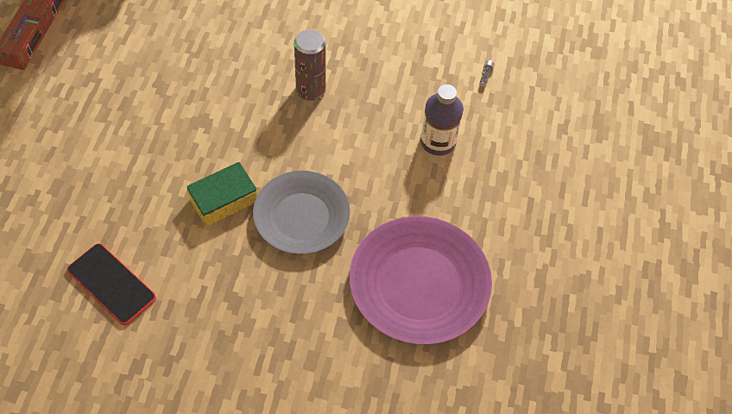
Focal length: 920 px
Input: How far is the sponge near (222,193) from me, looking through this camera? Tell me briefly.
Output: Roughly 146 cm.
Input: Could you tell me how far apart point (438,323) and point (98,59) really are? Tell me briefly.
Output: Roughly 78 cm in a straight line.
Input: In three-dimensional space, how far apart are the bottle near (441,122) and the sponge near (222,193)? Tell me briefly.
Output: My estimate is 37 cm.
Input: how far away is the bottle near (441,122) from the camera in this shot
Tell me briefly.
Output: Close to 149 cm.
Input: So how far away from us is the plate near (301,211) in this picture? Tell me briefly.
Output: Maybe 150 cm.
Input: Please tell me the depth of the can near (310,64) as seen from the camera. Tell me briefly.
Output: About 153 cm from the camera.
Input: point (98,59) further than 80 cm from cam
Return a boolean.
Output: true
